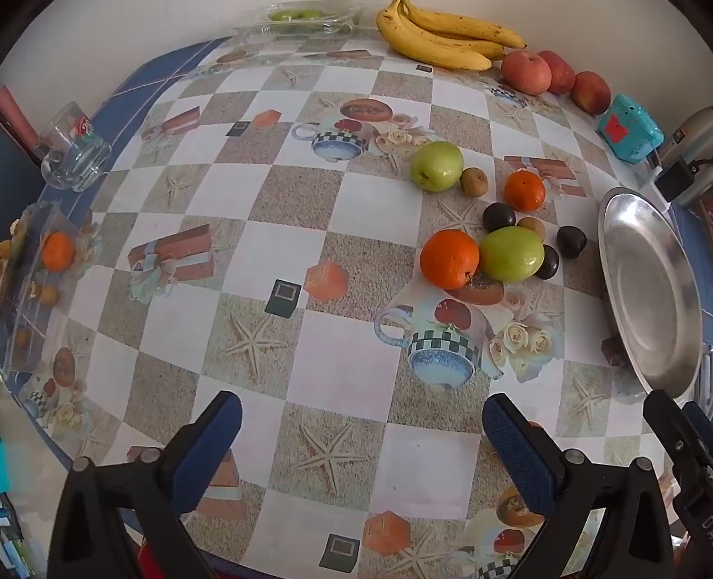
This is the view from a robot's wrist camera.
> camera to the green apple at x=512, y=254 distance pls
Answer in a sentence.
I'd estimate 17.2 centimeters.
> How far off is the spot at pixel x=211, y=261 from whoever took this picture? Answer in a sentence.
The camera is 20.6 centimeters from the spot at pixel x=211, y=261.
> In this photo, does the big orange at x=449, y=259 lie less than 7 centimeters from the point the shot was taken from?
nope
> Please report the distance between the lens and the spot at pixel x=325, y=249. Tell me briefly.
Somewhere near 20.8 centimeters.
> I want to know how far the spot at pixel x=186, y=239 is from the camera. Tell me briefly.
21.3 centimeters.
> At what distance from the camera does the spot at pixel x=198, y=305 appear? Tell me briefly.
Roughly 19.5 centimeters from the viewpoint.
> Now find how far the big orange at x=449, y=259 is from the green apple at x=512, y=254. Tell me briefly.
Straight line: 4.8 centimeters.
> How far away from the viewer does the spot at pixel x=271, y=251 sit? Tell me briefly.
Approximately 20.8 centimeters.
